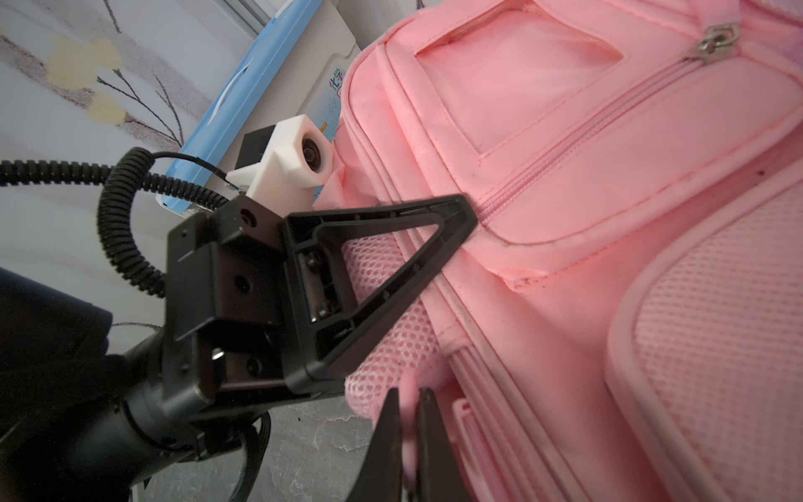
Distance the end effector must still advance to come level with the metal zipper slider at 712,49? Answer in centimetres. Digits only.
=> 7
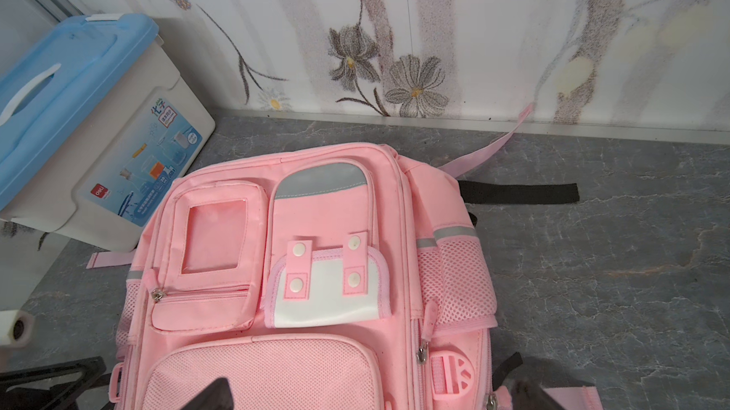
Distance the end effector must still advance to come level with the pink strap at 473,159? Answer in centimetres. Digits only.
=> 31
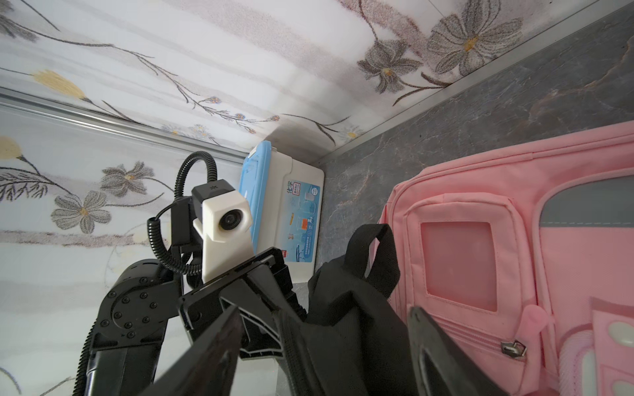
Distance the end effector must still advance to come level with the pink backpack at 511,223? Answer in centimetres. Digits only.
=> 10
